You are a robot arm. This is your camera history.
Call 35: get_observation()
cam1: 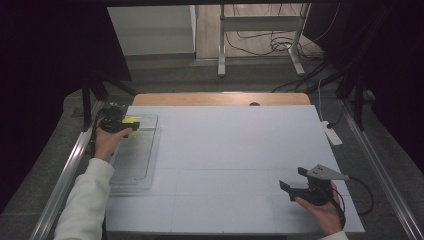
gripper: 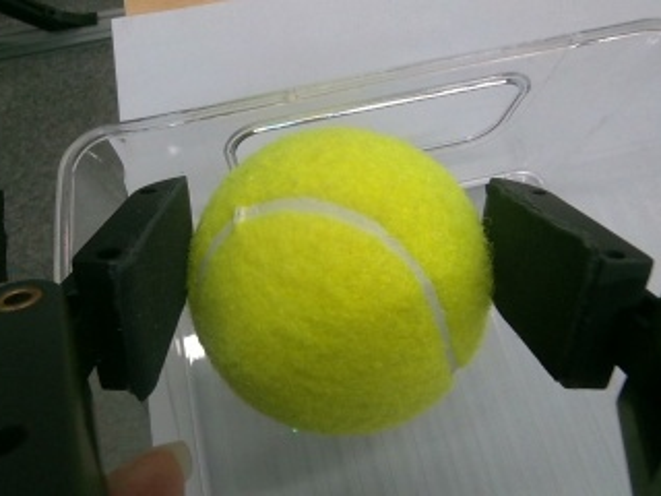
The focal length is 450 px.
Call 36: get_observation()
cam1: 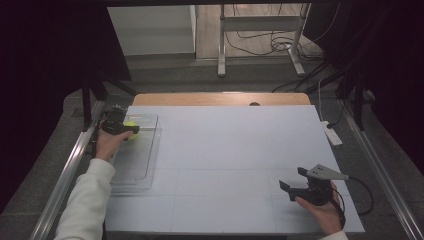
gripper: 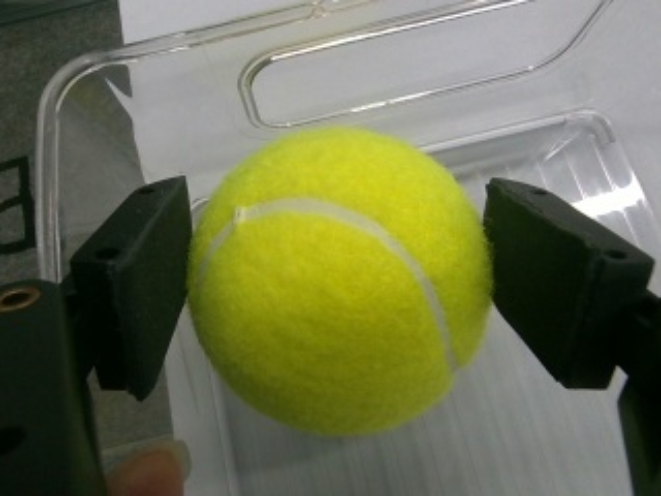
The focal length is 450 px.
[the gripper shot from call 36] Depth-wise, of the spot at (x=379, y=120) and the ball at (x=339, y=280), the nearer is the ball at (x=339, y=280).
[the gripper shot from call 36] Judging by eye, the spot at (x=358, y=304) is 2.9 inches from the camera.
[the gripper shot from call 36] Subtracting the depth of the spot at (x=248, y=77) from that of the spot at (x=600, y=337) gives -3.5 inches.
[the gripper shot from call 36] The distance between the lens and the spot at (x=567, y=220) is 3.4 inches.
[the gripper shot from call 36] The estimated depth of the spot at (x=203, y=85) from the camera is 6.6 inches.
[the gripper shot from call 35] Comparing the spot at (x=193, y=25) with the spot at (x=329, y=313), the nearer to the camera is the spot at (x=329, y=313).
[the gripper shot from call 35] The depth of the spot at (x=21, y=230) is 34.4 inches.
